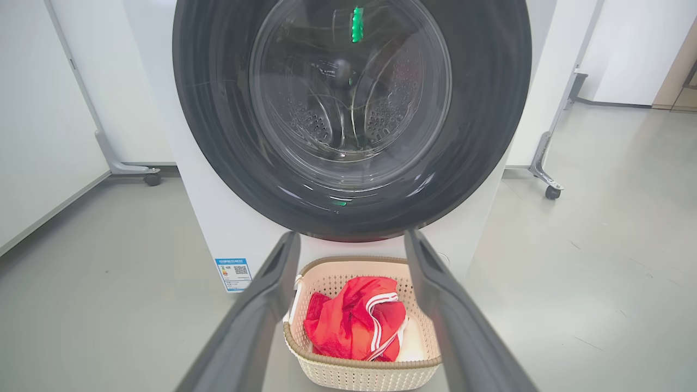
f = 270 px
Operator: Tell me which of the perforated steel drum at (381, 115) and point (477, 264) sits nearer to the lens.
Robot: perforated steel drum at (381, 115)
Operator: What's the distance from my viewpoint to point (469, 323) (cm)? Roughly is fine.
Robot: 6
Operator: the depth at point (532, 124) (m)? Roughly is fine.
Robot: 1.01
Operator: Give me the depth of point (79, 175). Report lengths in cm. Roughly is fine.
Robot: 85
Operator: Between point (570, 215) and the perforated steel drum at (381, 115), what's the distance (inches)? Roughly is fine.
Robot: 35
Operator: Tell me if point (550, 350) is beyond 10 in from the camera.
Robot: yes
